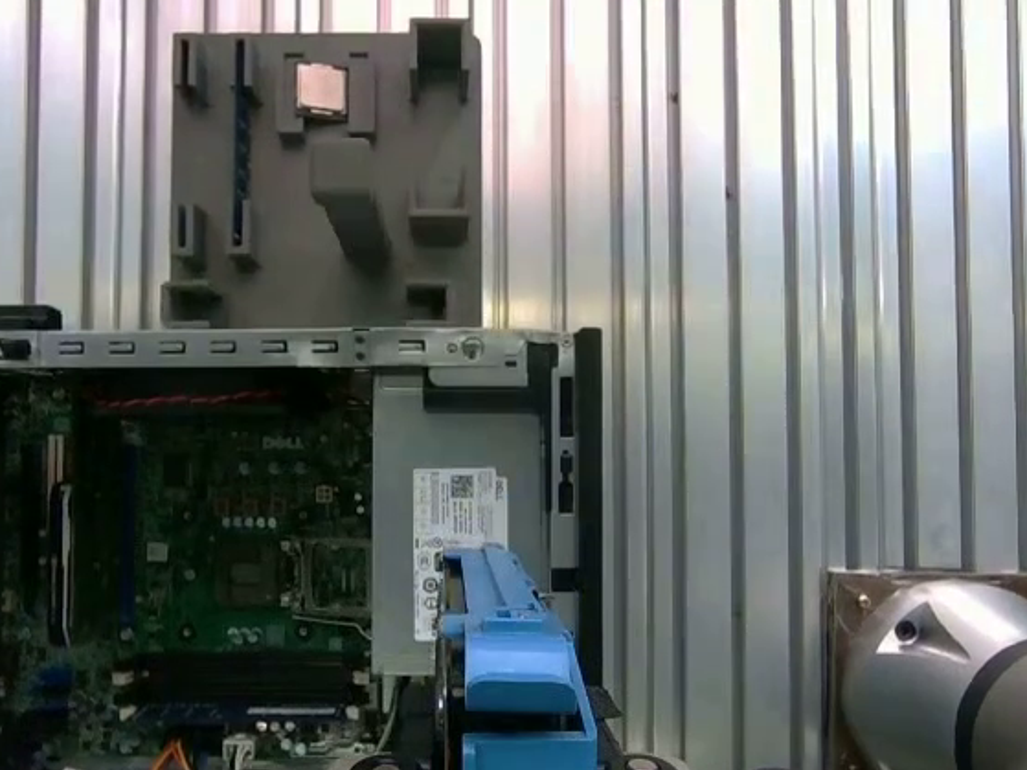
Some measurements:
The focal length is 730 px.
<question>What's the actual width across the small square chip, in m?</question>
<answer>Roughly 0.032 meters.</answer>
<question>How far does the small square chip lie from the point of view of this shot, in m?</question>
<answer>Roughly 0.479 meters.</answer>
